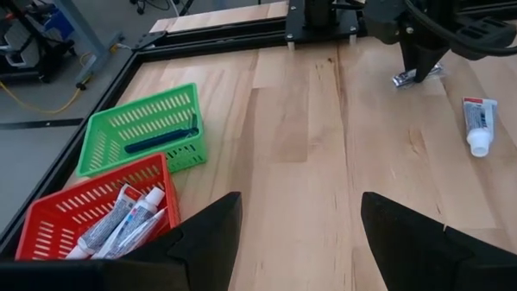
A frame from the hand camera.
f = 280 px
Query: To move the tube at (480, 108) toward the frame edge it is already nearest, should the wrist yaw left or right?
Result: left
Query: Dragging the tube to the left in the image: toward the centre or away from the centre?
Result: toward the centre
